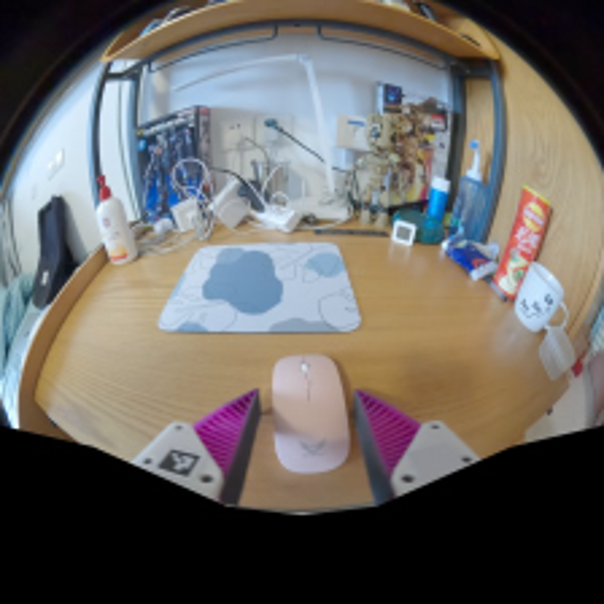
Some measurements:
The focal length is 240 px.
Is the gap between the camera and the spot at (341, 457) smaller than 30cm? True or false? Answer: true
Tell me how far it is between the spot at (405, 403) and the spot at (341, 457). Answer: Looks like 8.8cm.
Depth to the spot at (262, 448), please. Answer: I'd estimate 16.9cm.
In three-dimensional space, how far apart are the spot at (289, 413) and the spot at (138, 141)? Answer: They're about 67.9cm apart.
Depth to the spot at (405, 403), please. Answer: Maybe 19.9cm.
